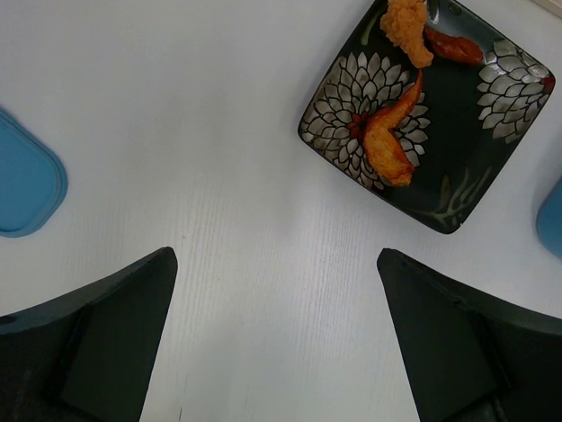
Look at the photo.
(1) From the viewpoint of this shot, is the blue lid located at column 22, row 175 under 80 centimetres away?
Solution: Yes.
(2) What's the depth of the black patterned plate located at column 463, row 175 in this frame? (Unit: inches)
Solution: Maybe 13.8 inches.
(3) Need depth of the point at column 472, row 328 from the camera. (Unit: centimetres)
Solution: Close to 7.9 centimetres.
